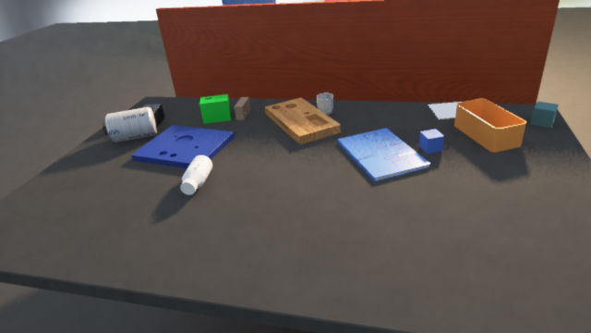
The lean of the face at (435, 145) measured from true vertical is 0 deg.
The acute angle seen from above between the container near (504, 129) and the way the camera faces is 12 deg.
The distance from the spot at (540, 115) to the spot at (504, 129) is 17 centimeters.
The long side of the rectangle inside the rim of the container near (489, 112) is 15 centimeters.
